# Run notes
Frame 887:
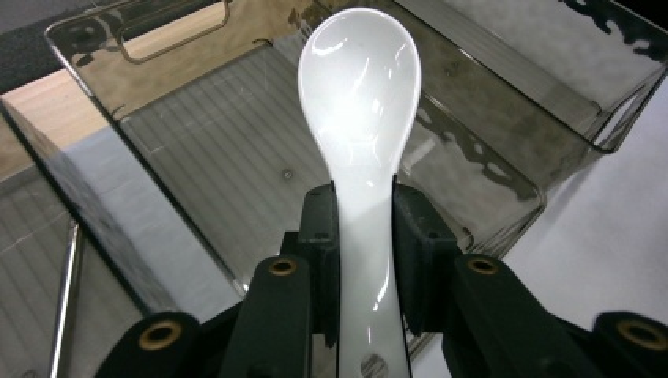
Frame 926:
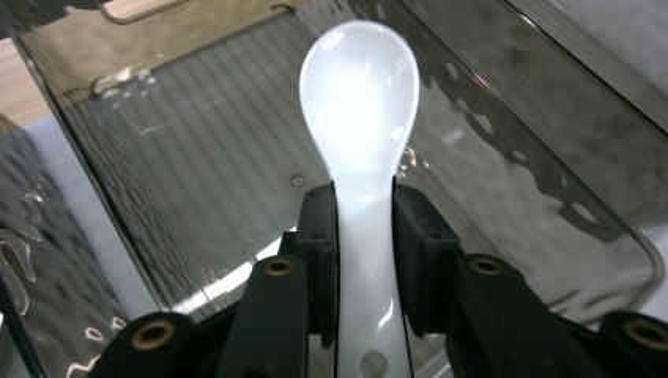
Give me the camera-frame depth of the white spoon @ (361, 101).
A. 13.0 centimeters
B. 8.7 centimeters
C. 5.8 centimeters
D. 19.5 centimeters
B. 8.7 centimeters
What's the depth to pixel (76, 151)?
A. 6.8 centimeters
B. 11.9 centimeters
B. 11.9 centimeters
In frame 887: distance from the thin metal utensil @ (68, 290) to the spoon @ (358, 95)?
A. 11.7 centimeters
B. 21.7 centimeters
B. 21.7 centimeters
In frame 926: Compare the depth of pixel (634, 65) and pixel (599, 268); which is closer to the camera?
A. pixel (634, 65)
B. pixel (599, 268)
B. pixel (599, 268)
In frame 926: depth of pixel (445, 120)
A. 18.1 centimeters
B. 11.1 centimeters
A. 18.1 centimeters
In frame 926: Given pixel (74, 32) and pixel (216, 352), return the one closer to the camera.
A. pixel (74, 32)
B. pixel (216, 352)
B. pixel (216, 352)
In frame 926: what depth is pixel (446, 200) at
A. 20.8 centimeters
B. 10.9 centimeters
A. 20.8 centimeters
